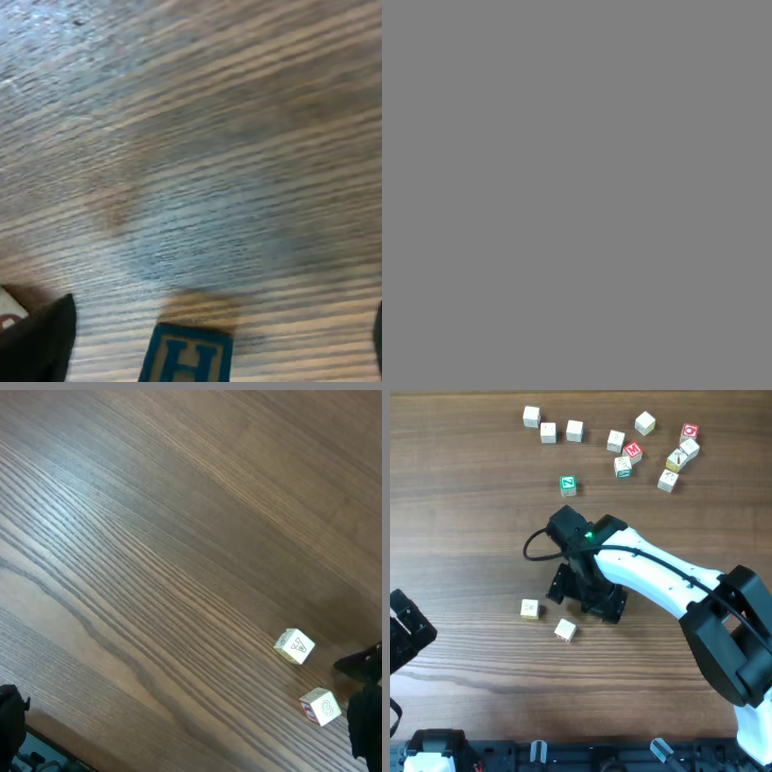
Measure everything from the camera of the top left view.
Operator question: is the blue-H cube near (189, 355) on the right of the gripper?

Nope

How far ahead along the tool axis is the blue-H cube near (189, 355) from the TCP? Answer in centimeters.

The blue-H cube near (189, 355) is 1.4cm ahead.

